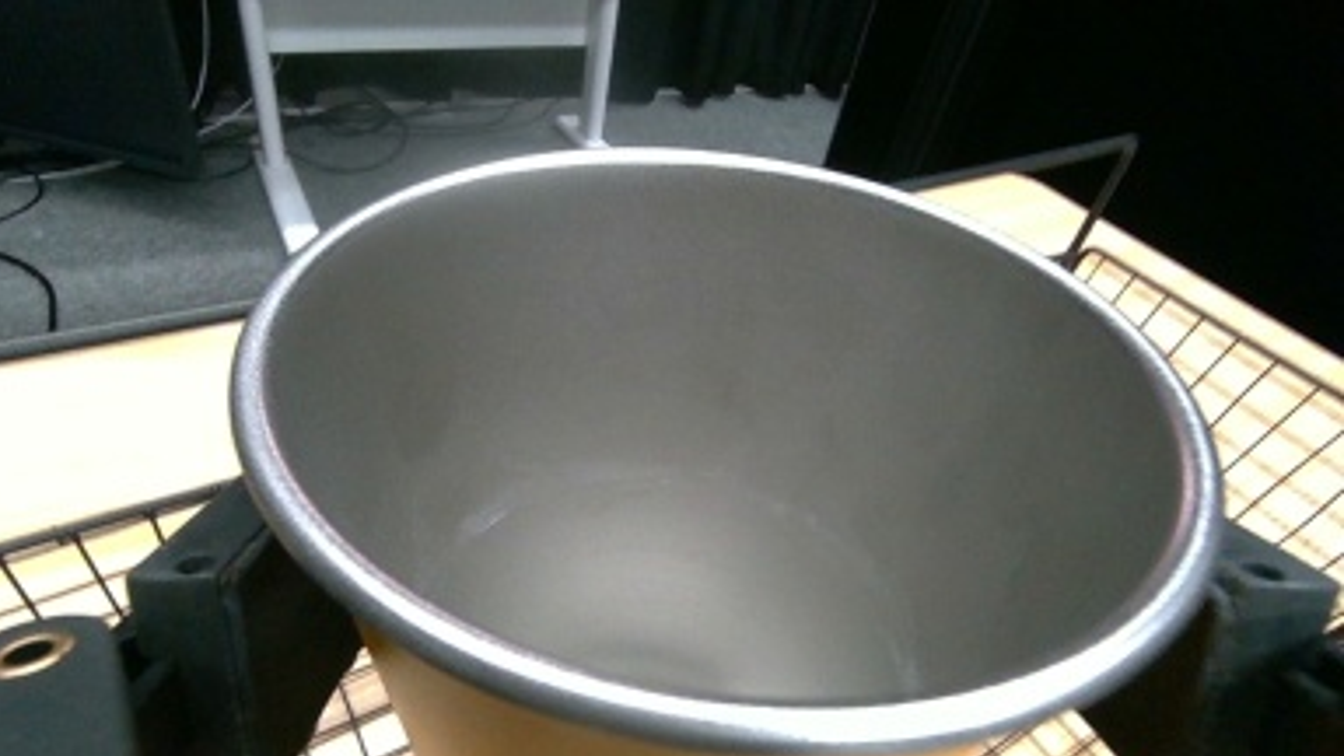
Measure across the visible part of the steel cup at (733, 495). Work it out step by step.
True size: about 6.8 cm
Opposite edges: (257, 495), (1216, 495)
Size in the image = 1216 - 257 = 959 px
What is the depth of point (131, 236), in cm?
136.7
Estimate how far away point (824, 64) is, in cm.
229.9
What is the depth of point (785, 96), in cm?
234.0
